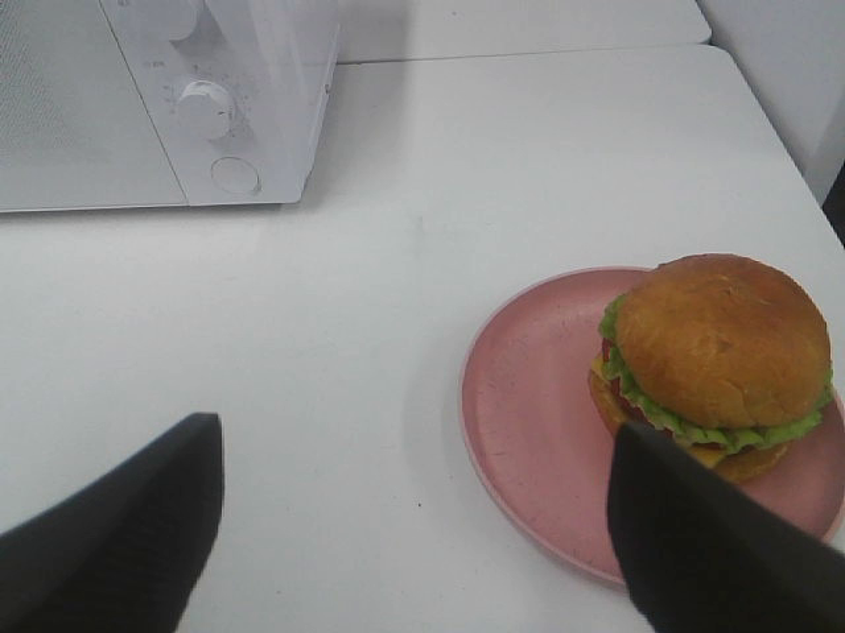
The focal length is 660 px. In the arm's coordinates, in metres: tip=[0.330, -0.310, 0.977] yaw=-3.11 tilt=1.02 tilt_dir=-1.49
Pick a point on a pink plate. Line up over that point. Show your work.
Pink plate: at (520, 423)
Where the gripper would land: below the picture
Offset right in the picture ≈ 0.046 m
Offset up in the picture ≈ 0.130 m
Picture right, in the arm's axes = (cos(yaw), sin(yaw)) = (cos(-3.11), sin(-3.11)) = (-1.000, -0.032)
Picture up, in the arm's axes = (-sin(yaw), cos(yaw)) = (0.032, -1.000)
Move = offset right * picture right + offset up * picture up = 0.046 * (-1.000, -0.032) + 0.130 * (0.032, -1.000) = (-0.042, -0.131) m
New position = tip + move = (0.330, -0.310) + (-0.042, -0.131) = (0.288, -0.441) m
Distance to move = sqrt((-0.042)^2 + (-0.131)^2) = 0.138 m
Lined up already (within 0.02 m)? 0.138 >= 0.02, so no
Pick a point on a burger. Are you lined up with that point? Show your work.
Burger: at (721, 364)
Where the gripper would land: below the picture
Offset right in the picture ≈ 0.130 m
Offset up in the picture ≈ 0.109 m
Picture right, in the arm's axes = (cos(yaw), sin(yaw)) = (cos(-3.11), sin(-3.11)) = (-1.000, -0.032)
Picture up, in the arm's axes = (-sin(yaw), cos(yaw)) = (0.032, -1.000)
Move = offset right * picture right + offset up * picture up = 0.130 * (-1.000, -0.032) + 0.109 * (0.032, -1.000) = (-0.127, -0.113) m
New position = tip + move = (0.330, -0.310) + (-0.127, -0.113) = (0.203, -0.423) m
Distance to move = sqrt((-0.127)^2 + (-0.113)^2) = 0.170 m
Lined up (within 0.02 m)? 0.170 >= 0.02, so no
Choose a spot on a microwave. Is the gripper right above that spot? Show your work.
Microwave: at (132, 106)
Where the gripper would land: below the picture
Offset right in the picture ≈ -0.211 m
Offset up in the picture ≈ 0.344 m
Picture right, in the arm's axes = (cos(yaw), sin(yaw)) = (cos(-3.11), sin(-3.11)) = (-1.000, -0.032)
Picture up, in the arm's axes = (-sin(yaw), cos(yaw)) = (0.032, -1.000)
Move = offset right * picture right + offset up * picture up = -0.211 * (-1.000, -0.032) + 0.344 * (0.032, -1.000) = (0.222, -0.337) m
New position = tip + move = (0.330, -0.310) + (0.222, -0.337) = (0.552, -0.647) m
Distance to move = sqrt(0.222^2 + (-0.337)^2) = 0.404 m
Lined up (within 0.02 m)? 0.404 >= 0.02, so no
